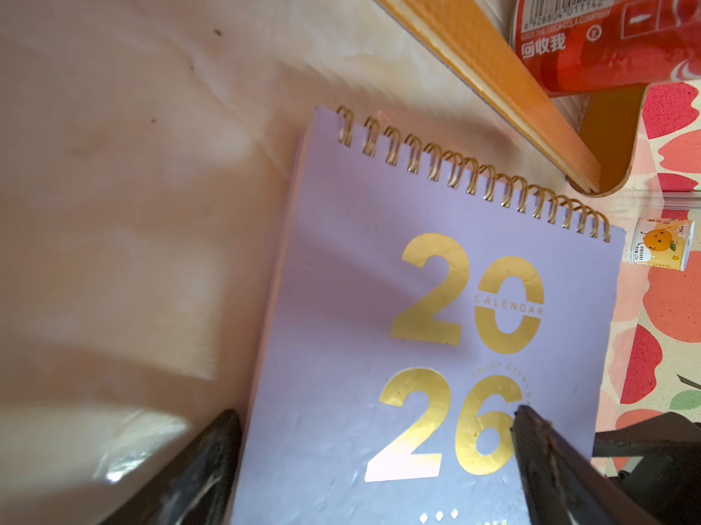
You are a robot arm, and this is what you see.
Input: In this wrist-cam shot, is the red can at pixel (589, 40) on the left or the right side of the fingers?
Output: right
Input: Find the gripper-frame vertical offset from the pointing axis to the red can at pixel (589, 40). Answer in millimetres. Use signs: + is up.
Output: 107
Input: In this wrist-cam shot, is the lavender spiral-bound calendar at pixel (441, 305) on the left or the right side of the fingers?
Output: right
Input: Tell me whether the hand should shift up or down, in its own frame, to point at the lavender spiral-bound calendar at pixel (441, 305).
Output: up
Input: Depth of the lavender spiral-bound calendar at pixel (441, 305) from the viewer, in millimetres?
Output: 110
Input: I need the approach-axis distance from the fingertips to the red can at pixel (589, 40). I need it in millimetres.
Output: 97
